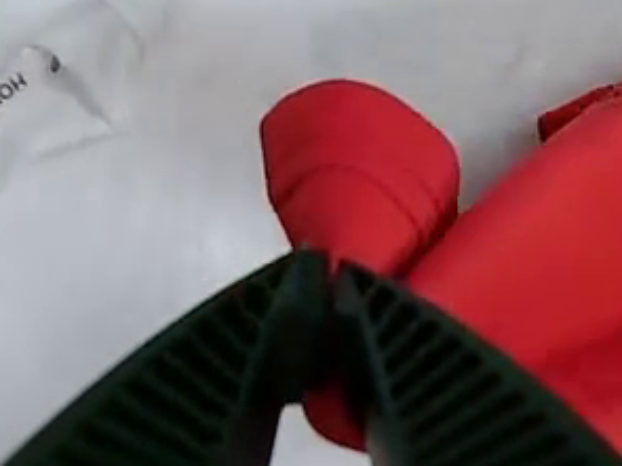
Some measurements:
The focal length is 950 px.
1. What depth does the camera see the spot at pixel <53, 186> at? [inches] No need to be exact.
About 9 inches
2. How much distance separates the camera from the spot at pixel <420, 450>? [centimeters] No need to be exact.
About 10 centimeters
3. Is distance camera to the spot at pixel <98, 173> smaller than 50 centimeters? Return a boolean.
True
